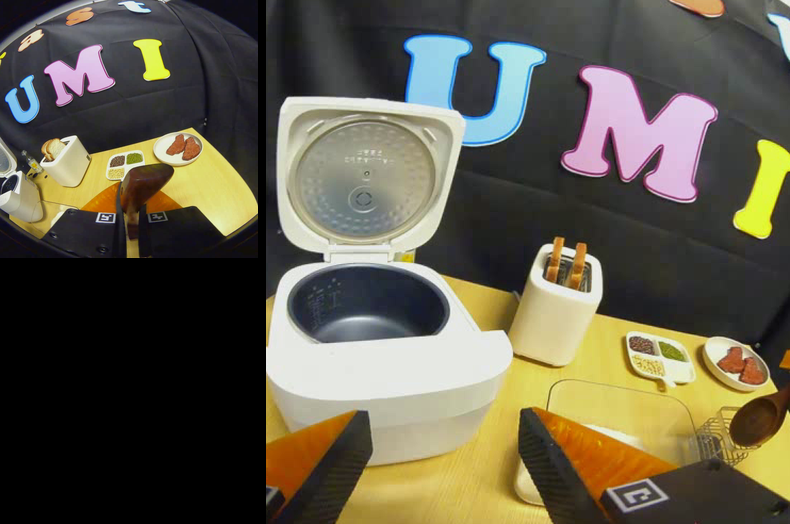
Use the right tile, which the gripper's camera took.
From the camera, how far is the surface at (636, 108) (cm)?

Around 67.5 cm.

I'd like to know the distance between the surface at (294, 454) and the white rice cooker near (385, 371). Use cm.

Roughly 16.2 cm.

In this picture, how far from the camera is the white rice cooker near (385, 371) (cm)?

Around 23.9 cm.

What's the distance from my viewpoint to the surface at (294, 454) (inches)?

Approximately 3.2 in.

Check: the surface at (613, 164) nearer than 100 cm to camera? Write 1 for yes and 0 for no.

1

